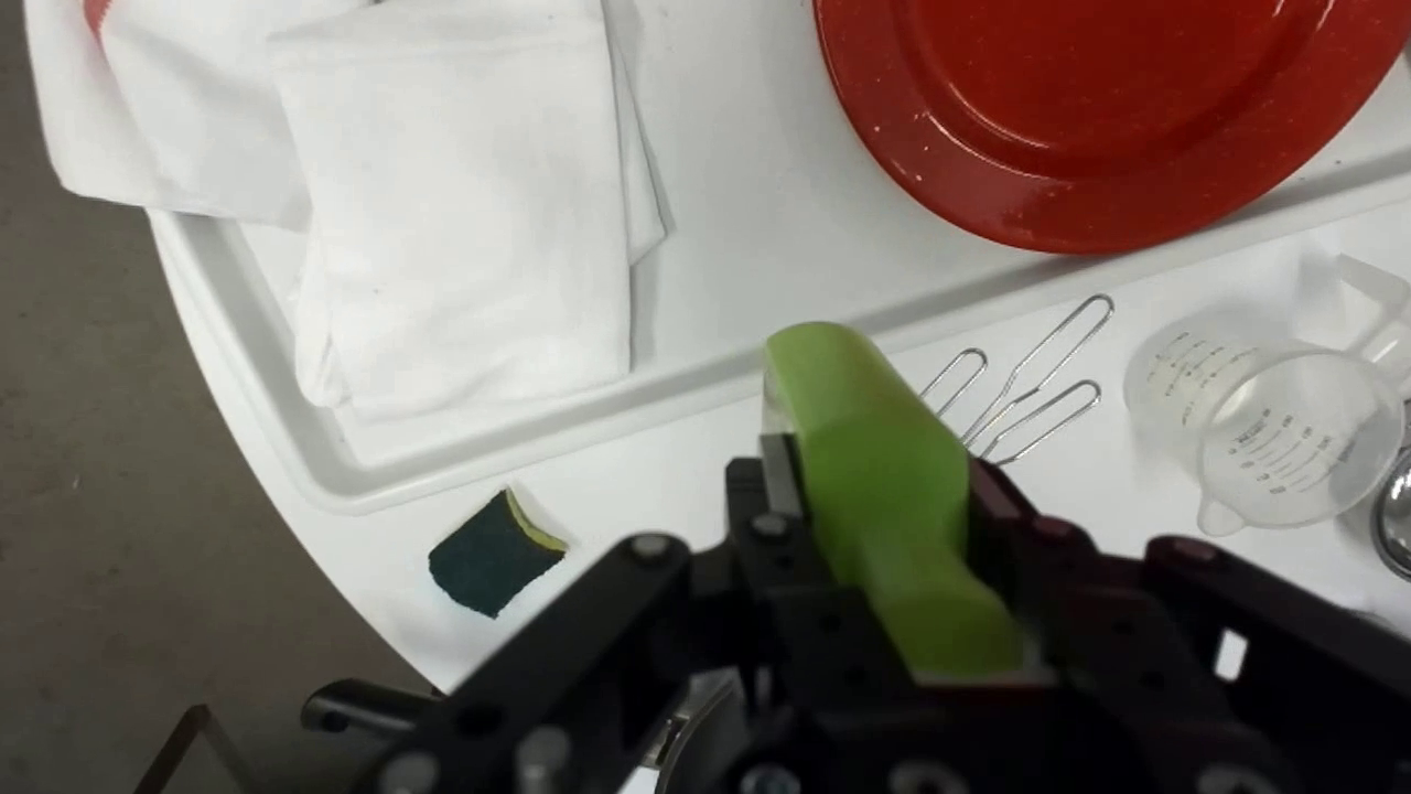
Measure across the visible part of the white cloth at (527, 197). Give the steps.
Physical size ≈ 15.2 cm
Edges: (313, 215), (649, 187)
Size in the image = √((649 - 313)² + (215 - 187)²) = 337 px
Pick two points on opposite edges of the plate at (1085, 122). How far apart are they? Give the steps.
Physical size ≈ 21.0 cm
Edges: (853, 126), (1342, 126)
Size in the image = 1342 - 853 = 489 px
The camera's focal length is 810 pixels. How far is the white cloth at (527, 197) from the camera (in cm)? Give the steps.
Distance from the camera = focal length × physical size / size in the image = 810 × 15.2 / 337 = 36.5 cm
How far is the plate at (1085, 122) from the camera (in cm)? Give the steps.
Distance from the camera = focal length × physical size / size in the image = 810 × 21.0 / 489 = 34.8 cm
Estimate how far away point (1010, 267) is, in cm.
39.8
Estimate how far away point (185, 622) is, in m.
1.39
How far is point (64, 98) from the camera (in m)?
0.36
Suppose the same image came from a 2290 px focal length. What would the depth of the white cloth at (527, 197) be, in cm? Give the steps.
Distance from the camera = focal length × physical size / size in the image = 2290 × 15.2 / 337 = 103.3 cm
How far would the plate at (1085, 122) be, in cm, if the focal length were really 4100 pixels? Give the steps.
Distance from the camera = focal length × physical size / size in the image = 4100 × 21.0 / 489 = 176.1 cm
